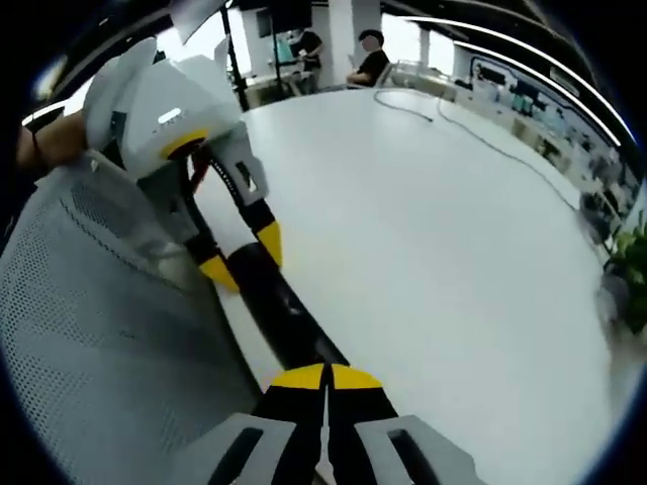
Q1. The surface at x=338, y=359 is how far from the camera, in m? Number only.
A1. 0.145

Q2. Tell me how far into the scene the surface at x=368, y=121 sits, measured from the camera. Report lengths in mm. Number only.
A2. 437

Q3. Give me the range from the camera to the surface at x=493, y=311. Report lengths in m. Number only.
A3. 0.161

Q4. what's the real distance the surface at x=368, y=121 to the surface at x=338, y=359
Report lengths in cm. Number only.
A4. 51.3

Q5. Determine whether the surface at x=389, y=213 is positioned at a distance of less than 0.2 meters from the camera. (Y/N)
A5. N

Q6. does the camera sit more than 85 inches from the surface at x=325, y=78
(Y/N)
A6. Y

